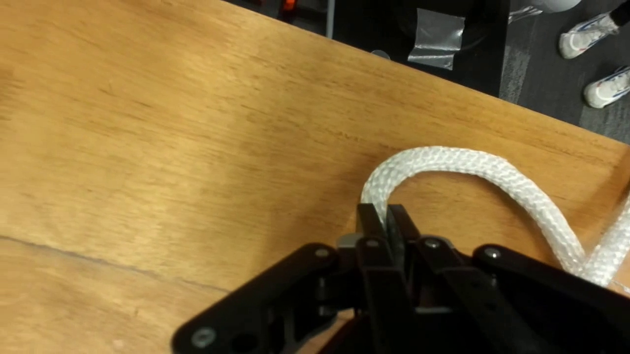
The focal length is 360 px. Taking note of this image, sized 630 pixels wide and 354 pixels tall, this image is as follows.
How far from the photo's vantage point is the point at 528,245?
0.21 m

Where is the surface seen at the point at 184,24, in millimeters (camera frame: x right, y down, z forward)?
(-68, -80, 186)

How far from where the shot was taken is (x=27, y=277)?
6.61 inches

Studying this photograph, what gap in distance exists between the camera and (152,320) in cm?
17.6

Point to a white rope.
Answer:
(512, 182)

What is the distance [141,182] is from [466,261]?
151 mm

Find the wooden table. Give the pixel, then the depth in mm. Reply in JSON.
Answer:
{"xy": [187, 128], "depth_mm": 183}

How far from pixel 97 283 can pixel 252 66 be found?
5.17 inches

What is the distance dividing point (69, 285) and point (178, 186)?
6.8 cm

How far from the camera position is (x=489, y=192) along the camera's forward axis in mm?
205

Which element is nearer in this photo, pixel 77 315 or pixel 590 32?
pixel 77 315

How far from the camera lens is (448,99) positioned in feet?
0.67

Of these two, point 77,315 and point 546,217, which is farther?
point 546,217

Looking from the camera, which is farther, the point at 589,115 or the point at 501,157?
the point at 589,115

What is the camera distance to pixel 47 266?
6.68 inches

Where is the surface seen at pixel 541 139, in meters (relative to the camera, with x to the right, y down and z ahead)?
(0.132, -0.023, 0.211)

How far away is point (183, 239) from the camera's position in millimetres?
180

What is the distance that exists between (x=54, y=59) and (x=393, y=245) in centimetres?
18.3

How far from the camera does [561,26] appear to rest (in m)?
1.28
